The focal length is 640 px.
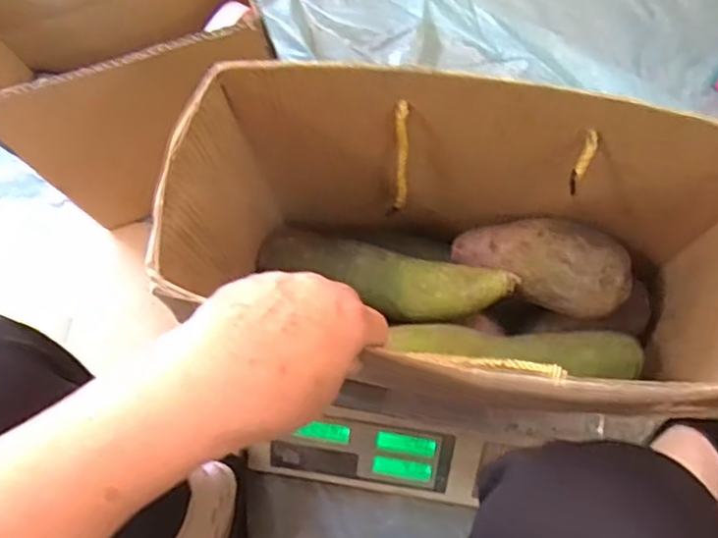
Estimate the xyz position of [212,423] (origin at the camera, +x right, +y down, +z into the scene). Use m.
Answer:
(-0.053, 0.056, 0.237)

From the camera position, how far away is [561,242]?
0.487 metres

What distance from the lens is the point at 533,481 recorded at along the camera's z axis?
0.938 feet

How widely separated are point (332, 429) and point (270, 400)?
39.1 cm

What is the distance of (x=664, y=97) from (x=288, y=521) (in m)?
0.676

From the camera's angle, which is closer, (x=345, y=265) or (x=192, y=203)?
(x=192, y=203)

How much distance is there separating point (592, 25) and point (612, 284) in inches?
19.89

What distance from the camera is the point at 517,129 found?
0.425m

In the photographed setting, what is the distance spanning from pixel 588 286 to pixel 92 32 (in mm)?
564

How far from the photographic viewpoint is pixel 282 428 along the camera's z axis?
0.260 meters

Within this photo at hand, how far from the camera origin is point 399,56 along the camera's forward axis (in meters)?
0.828

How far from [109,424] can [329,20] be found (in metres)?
0.725

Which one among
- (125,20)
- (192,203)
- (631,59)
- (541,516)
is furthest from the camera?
(631,59)

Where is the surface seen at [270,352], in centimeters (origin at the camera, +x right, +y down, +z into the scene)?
(-3.5, 3.3, 25.7)

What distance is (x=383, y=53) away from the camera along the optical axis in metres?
0.831

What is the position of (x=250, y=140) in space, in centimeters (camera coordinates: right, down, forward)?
(-7.9, -9.4, 47.5)

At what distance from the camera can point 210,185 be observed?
425 mm

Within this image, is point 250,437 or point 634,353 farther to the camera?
point 634,353

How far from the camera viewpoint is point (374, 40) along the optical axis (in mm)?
825

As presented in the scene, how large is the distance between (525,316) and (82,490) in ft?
1.351

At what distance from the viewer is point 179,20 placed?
27.34 inches

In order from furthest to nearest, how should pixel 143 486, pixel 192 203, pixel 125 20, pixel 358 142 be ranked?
pixel 125 20
pixel 358 142
pixel 192 203
pixel 143 486

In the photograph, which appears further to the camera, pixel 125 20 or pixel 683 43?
pixel 683 43
